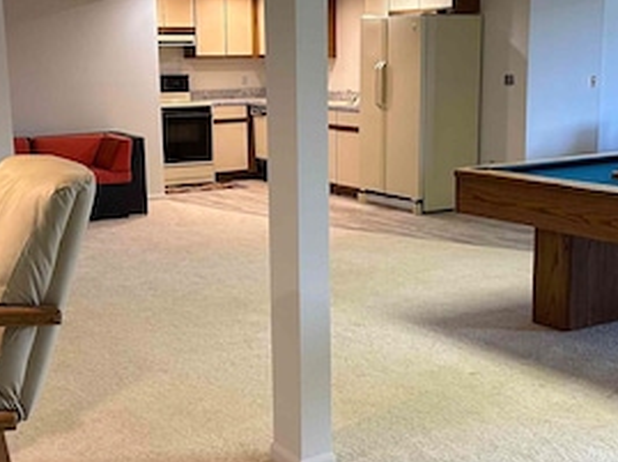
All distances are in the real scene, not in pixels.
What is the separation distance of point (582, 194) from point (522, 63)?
11.8ft

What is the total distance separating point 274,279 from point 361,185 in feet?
19.1

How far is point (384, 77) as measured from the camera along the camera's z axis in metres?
8.49

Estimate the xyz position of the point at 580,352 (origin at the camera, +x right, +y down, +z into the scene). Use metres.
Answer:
(1.27, 0.57, 4.67)

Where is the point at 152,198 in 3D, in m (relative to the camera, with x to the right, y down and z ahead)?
(-1.47, -0.30, 9.27)

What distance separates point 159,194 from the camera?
9.40 meters

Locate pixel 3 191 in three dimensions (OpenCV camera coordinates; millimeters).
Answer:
(-719, -92, 2316)

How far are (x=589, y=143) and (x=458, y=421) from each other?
205 inches

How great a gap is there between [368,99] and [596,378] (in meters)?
4.81

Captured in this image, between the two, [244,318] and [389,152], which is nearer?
[244,318]

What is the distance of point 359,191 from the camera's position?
914cm

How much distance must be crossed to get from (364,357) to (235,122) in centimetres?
614

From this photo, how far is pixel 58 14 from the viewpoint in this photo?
8.82 metres

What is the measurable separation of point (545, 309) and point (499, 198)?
2.01 ft

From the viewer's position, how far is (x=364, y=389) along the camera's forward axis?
4158 millimetres

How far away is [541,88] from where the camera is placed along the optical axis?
8.06 m

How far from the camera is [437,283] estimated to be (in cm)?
597

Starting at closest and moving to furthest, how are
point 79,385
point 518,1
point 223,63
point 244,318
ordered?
point 79,385 < point 244,318 < point 518,1 < point 223,63

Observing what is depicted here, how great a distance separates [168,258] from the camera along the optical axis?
674 centimetres

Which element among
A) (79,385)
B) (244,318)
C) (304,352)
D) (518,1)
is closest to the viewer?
(304,352)

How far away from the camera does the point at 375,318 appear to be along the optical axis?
5.24 metres

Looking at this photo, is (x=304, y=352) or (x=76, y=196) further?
(x=304, y=352)
